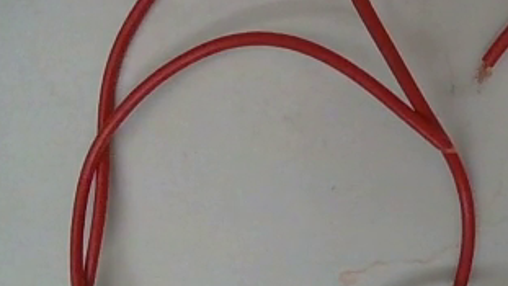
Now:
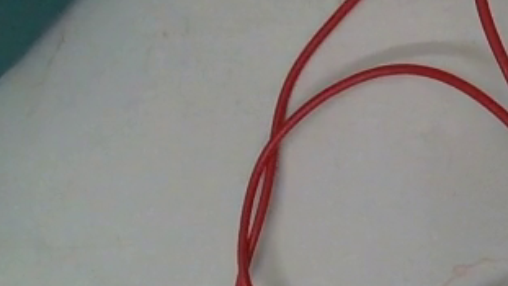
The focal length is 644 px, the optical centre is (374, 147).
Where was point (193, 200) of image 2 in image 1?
[14, 217]
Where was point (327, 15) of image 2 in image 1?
out of view
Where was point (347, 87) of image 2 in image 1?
[186, 65]
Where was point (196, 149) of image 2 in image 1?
[9, 155]
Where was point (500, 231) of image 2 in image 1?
[391, 229]
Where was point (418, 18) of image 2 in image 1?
out of view
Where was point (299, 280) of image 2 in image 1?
out of view
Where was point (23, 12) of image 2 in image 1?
out of view
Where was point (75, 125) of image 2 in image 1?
out of view
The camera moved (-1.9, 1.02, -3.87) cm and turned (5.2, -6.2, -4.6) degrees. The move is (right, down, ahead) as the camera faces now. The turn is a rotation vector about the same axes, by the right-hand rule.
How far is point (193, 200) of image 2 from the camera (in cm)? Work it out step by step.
In image 1: (14, 217)
Lens distortion: small
With the camera's turn undone = (14, 217) rotated by (-5.2, 6.2, 4.6) degrees = (91, 246)
Disparity in x = 91 - 193 = -102 px
Pixels from centre = 91 - 374 = -283 px
Depth = (focal length * move right - pixels from centre * move ahead) / disparity = (644 * (-1.9) - (-283) * (-3.87)) / (-102) = (-1223.6 - 1095.21) / (-102) = -2318.81 / (-102) = 22.7 cm
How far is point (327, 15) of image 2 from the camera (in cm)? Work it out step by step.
In image 1: out of view, so can't triangulate
Depth by eye: about 20.2 cm
